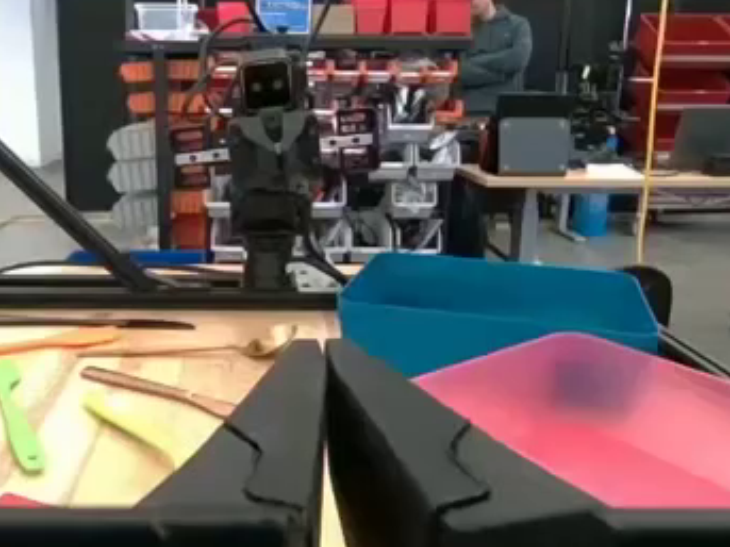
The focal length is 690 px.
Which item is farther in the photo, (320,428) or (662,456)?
(662,456)

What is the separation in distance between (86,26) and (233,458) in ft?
13.702

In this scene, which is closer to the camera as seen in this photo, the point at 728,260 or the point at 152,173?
the point at 152,173

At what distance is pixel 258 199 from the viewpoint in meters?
0.732

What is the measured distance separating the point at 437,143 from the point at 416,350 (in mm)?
1807

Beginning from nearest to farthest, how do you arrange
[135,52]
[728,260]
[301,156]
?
[301,156] < [135,52] < [728,260]

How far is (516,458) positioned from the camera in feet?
0.232

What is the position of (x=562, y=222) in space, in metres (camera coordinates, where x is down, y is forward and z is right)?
(-0.328, 4.593, 1.216)

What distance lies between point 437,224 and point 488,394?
1.959 meters

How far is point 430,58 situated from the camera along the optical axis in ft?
7.558

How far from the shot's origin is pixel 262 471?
64mm

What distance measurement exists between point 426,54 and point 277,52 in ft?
5.810

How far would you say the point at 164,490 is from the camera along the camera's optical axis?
59 millimetres

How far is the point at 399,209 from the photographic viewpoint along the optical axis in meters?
2.359

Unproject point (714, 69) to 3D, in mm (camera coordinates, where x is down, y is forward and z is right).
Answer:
(-1068, 3859, 1781)

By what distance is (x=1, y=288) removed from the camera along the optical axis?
73.1 centimetres

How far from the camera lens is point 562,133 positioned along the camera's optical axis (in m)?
2.303

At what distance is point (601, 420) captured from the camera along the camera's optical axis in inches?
21.39

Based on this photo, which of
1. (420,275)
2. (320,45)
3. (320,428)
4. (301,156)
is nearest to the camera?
(320,428)

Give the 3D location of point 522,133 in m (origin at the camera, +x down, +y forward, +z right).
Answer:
(-0.450, 2.284, 0.487)

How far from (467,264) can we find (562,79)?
4.353 m

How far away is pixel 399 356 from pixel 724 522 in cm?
55.9
